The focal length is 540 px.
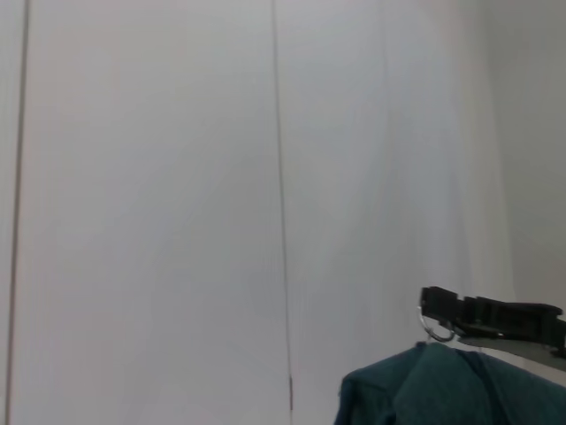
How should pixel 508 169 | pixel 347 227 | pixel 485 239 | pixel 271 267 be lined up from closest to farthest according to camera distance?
pixel 271 267, pixel 347 227, pixel 485 239, pixel 508 169

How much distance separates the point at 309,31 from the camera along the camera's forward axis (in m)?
0.876

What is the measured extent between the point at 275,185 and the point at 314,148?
4.95 inches

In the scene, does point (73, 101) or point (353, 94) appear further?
point (353, 94)

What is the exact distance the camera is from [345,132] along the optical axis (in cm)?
92.3

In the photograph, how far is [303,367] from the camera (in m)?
0.745

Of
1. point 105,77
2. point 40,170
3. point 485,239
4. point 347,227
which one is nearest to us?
point 40,170

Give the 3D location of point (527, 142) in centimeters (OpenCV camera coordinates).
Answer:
(73.8, -21.5, 160.6)

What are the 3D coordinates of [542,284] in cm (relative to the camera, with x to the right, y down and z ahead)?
(75.4, 19.8, 154.7)

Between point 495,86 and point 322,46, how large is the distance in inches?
38.65

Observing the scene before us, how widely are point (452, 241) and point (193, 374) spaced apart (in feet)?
2.693

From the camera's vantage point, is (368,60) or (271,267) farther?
(368,60)

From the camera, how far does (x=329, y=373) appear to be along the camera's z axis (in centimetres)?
79.1

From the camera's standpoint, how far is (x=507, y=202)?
5.327 ft

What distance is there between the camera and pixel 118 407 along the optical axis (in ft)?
1.680

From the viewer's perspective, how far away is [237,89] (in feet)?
2.342

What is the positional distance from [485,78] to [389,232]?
0.866 m

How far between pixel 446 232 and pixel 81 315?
2.990 ft

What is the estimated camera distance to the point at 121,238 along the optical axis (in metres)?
0.539

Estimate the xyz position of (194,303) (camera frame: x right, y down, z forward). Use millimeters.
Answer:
(-93, 99, 603)

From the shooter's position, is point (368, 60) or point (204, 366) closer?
point (204, 366)

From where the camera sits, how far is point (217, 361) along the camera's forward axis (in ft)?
2.032

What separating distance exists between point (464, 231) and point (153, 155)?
935 millimetres
